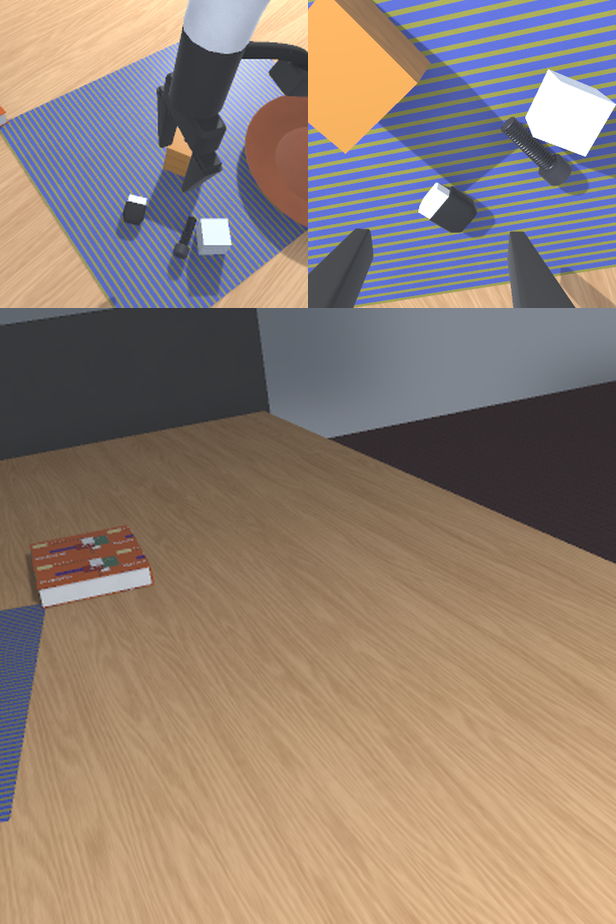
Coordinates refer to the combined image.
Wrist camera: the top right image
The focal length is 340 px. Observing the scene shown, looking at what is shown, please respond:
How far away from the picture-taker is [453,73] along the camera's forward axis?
0.680 ft

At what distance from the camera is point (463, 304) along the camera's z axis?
0.950 ft

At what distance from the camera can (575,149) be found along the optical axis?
189mm

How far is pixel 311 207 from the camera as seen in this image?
0.826ft

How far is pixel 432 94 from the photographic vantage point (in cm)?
21.3

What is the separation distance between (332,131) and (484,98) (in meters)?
0.092

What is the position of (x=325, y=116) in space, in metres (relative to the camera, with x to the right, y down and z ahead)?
(-0.065, -0.018, 0.166)

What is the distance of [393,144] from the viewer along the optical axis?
228 millimetres

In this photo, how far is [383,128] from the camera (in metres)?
0.224

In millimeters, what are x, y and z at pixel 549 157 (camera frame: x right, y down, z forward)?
(56, 2, 214)

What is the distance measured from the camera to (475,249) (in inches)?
10.36

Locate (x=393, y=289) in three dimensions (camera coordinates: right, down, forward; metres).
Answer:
(-0.056, 0.111, 0.283)

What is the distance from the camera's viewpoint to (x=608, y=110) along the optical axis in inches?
7.05
